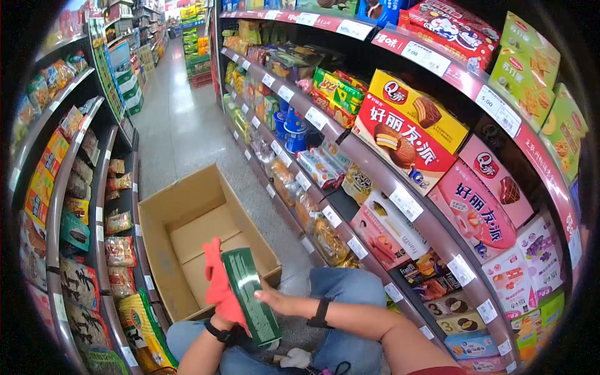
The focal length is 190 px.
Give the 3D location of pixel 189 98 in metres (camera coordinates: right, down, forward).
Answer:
(-1.294, -0.958, 1.832)

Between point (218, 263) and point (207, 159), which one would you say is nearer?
point (218, 263)

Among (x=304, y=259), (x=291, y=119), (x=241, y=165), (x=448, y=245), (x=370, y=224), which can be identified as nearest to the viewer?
(x=448, y=245)

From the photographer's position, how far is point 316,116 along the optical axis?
530 mm

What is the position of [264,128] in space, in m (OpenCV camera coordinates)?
(-0.174, -0.258, 0.924)

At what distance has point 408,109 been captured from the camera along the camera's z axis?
1.024 feet

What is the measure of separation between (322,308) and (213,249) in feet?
0.86

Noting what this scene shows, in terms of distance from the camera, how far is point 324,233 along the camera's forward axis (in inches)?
27.32

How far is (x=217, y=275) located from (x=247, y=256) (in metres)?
0.07

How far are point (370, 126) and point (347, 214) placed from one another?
33.9 cm

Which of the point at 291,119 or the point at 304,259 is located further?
the point at 304,259

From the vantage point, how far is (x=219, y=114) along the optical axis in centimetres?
163.2

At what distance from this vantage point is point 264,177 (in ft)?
3.96

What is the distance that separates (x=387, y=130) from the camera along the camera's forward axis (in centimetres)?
37.5

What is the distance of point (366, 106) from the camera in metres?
0.40

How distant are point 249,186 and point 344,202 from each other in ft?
2.23

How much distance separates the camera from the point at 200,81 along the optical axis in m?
1.85

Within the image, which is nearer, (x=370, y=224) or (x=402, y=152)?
(x=402, y=152)

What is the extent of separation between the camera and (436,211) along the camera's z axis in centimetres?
33.1

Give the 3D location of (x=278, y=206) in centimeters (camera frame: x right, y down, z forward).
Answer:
(-12.1, 14.9, 108.8)

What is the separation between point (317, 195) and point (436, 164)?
0.46 meters

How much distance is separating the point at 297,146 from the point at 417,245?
23.29 inches

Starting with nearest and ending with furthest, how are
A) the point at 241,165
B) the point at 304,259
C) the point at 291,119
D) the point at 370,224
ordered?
the point at 370,224 < the point at 291,119 < the point at 304,259 < the point at 241,165
